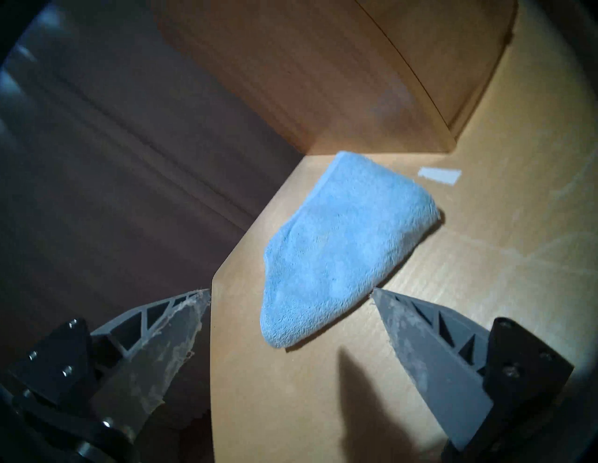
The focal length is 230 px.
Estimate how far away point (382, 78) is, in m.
0.170
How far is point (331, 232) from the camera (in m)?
0.248
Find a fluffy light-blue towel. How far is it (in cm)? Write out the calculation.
Location: (364, 216)
Opposite edges: (261, 329), (399, 174)
Size in the image = √((399 - 261)² + (329 - 174)²) = 208 px
Actual size ≈ 19.4 cm
Distance from the camera = focal length × actual size / size in the image = 230 × 19.4 / 208 = 21.5 cm
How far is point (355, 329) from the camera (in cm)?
17.4
